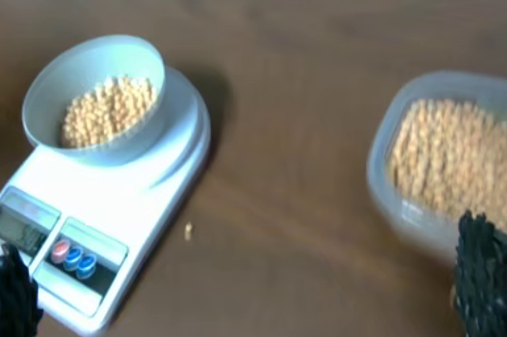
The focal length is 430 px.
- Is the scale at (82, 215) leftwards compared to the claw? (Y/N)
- Y
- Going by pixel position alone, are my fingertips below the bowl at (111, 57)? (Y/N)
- Y
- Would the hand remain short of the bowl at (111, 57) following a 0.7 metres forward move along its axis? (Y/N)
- N
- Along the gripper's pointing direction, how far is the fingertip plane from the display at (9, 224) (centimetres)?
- 21.7 centimetres
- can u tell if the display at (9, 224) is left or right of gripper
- left
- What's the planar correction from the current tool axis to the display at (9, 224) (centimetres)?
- left by 18.6 centimetres / down by 15.5 centimetres
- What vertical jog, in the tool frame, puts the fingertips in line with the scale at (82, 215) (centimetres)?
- down by 13.9 centimetres
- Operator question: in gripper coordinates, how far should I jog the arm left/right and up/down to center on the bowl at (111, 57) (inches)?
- left by 4.2 inches / down by 1.3 inches
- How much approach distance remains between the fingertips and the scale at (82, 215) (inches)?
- 8.2 inches
